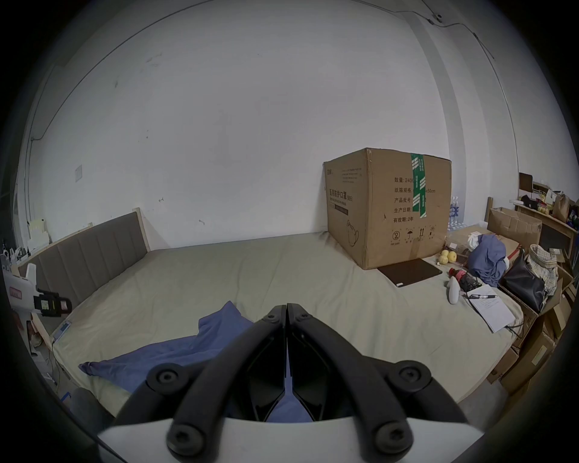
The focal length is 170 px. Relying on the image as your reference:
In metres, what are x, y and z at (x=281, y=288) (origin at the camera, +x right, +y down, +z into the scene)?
(-0.030, 0.206, 0.609)

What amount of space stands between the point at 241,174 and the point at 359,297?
0.996 metres

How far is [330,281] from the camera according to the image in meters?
0.622

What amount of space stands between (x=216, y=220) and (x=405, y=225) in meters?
1.142

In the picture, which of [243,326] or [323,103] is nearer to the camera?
[243,326]

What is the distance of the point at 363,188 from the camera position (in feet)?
2.006

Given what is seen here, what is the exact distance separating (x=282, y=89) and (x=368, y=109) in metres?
0.648

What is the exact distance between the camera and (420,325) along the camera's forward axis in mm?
337

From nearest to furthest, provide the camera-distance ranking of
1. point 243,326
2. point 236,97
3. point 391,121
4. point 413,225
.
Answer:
point 243,326 → point 413,225 → point 236,97 → point 391,121

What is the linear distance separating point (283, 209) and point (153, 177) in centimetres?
104.7

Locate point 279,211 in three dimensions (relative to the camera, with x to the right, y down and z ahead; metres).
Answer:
(-0.072, -0.142, 1.176)

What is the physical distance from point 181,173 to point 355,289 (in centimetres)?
127.2

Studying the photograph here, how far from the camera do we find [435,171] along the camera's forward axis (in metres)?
0.561

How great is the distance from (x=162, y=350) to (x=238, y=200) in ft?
3.218

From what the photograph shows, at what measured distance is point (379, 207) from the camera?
597mm

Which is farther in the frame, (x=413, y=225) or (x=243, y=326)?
(x=413, y=225)

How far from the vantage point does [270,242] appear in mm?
1088

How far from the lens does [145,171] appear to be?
3.206 feet

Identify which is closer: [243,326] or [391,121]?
[243,326]

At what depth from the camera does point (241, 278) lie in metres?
0.693

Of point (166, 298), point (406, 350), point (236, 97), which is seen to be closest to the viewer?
point (406, 350)

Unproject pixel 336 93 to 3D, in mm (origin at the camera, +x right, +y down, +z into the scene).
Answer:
(334, -991, 942)

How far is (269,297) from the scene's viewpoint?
22.01 inches
